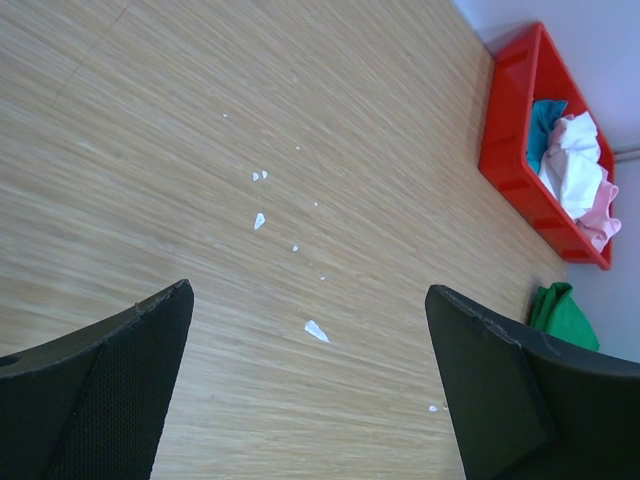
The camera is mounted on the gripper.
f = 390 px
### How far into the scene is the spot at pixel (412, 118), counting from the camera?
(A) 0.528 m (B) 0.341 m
(A)

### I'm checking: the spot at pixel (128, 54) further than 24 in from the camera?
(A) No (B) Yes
(A)

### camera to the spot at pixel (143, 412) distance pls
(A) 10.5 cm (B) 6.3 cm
(A)

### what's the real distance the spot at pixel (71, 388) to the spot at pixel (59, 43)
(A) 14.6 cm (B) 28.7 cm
(B)

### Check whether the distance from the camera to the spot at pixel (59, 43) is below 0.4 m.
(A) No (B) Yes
(B)

